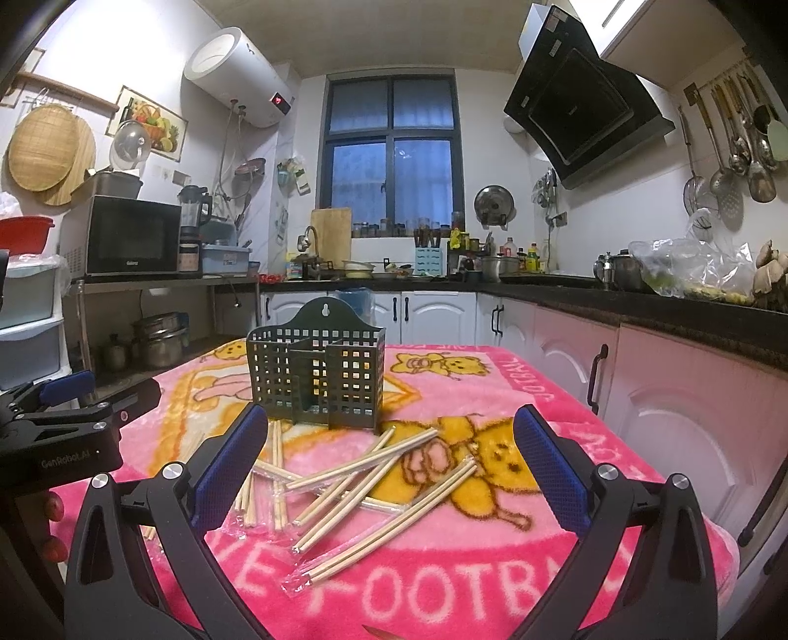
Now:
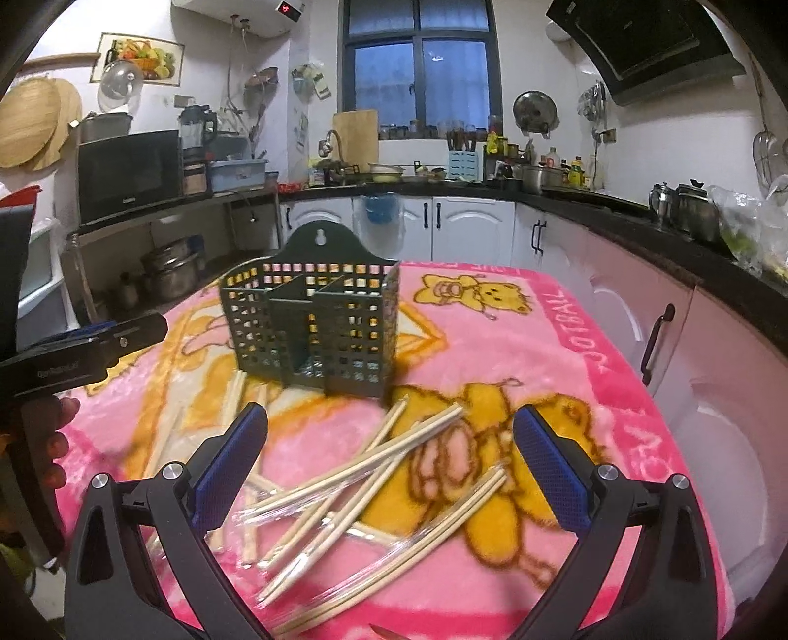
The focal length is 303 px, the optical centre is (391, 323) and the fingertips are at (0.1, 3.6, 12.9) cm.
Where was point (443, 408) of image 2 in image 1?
[423, 430]
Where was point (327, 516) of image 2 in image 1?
[343, 493]
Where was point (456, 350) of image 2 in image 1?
[428, 400]
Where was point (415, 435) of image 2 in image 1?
[405, 444]
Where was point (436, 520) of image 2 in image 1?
[427, 493]
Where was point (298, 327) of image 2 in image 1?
[309, 374]
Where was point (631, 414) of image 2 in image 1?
[576, 424]
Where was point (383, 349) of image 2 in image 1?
[376, 392]
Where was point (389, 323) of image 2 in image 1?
[379, 372]
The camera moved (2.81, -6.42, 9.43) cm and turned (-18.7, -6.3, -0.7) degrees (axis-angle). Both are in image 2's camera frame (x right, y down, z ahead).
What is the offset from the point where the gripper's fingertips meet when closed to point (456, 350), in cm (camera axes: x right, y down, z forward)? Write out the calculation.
In image 1: (428, 400)
Lens distortion: small
With the camera's turn undone = (428, 400) rotated by (18.7, 6.3, 0.7) degrees = (461, 301)
Shift in y = 301 − 350 = -49 px
Pixels from centre = 301 − 323 = -22 px
Depth = (focal length × move down − pixels from centre × move ahead) / shift = (303 × (-6.42) − (-22) × 9.43) / (-49) = (-1945.26 − (-207.46)) / (-49) = -1737.8 / (-49) = 35.5 cm
Right of the camera ≈ 7.8 cm
Down from the camera ≈ 3.3 cm
From the fingertips = (right, down, depth) − fingertips = (7.8, 3.3, 35.5) − (0.1, 3.6, 12.9) = (7.7, -0.3, 22.6) cm
Between the fingers? no
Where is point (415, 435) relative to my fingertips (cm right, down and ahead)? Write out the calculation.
In image 1: (405, 444)
Lens distortion: small
With the camera's turn undone = (405, 444) rotated by (18.7, 6.3, 0.7) degrees = (436, 340)
Shift in y = 340 − 435 = -95 px
Pixels from centre = 340 − 323 = 17 px
Depth = (focal length × move down − pixels from centre × move ahead) / shift = (303 × (-6.42) − 17 × 9.43) / (-95) = (-1945.26 − 160.31) / (-95) = -2105.57 / (-95) = 22.2 cm
Right of the camera ≈ 1.9 cm
Down from the camera ≈ 8.7 cm
From the fingertips = (right, down, depth) − fingertips = (1.9, 8.7, 22.2) − (0.1, 3.6, 12.9) = (1.8, 5.1, 9.3) cm
Between the fingers? no
